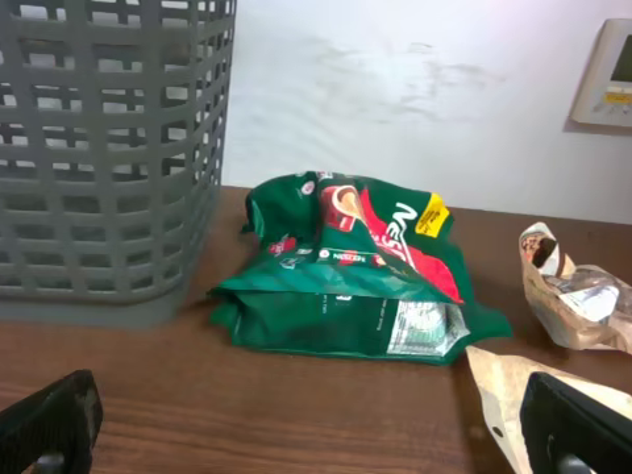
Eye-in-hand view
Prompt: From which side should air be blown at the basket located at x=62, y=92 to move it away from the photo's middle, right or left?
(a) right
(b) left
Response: (a)

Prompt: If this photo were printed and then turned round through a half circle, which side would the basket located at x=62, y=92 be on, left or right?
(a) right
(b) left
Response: (a)

